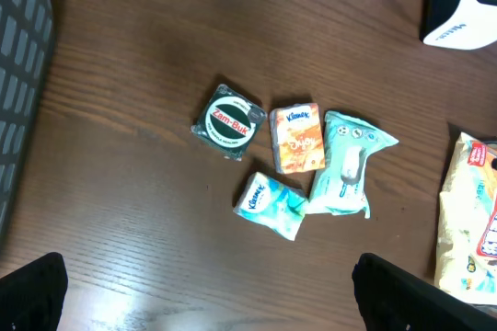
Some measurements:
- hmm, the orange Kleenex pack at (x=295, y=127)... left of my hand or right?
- right
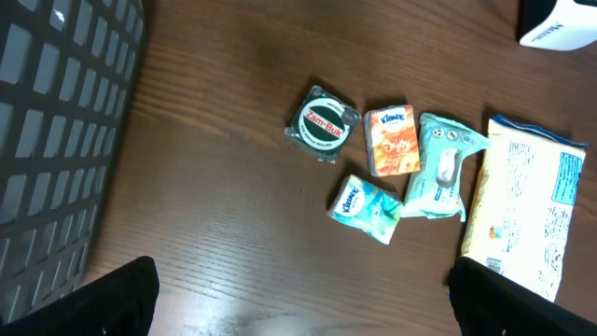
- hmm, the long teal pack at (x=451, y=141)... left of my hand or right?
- right
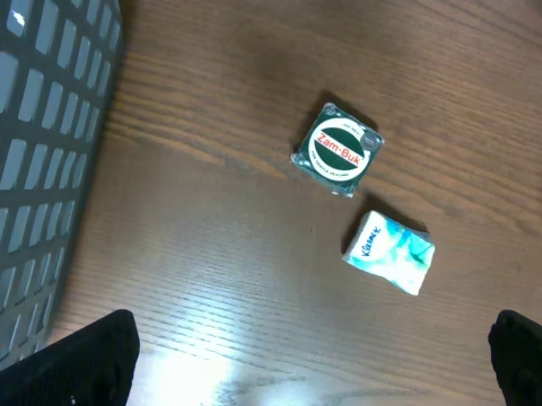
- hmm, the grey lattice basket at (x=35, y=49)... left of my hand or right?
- left
